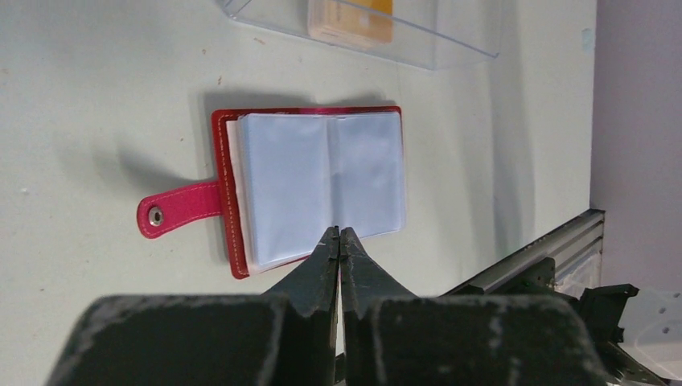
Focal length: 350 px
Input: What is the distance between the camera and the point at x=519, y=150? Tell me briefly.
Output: The camera is 0.426 m from the point at x=519, y=150.
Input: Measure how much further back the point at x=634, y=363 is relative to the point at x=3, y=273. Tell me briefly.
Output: 0.147 m farther.
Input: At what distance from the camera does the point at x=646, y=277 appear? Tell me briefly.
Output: Roughly 0.587 m.
